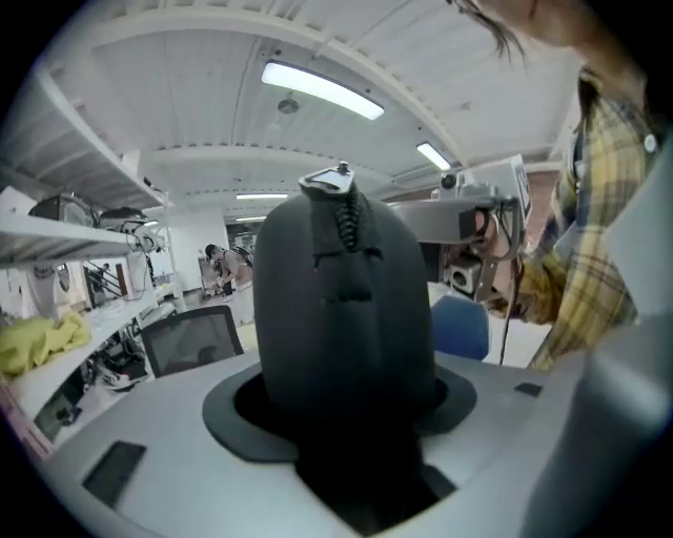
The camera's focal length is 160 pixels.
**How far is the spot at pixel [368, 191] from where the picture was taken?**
4.92 m

